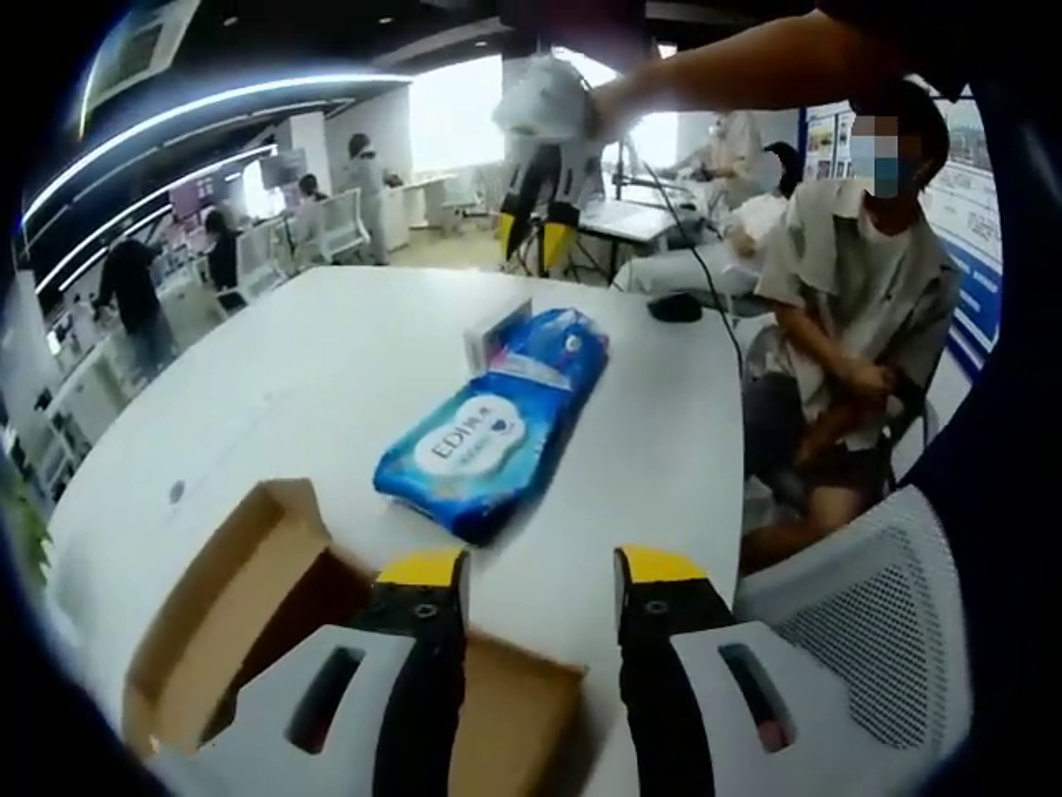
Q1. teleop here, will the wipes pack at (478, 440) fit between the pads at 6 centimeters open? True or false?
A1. false

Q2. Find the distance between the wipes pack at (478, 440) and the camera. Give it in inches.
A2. 11.7 inches

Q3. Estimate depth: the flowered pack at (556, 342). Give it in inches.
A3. 15.1 inches

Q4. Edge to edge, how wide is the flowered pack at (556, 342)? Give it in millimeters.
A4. 126 millimeters

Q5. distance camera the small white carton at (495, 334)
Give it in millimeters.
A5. 401 millimeters

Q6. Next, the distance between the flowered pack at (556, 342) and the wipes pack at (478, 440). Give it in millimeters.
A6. 149 millimeters

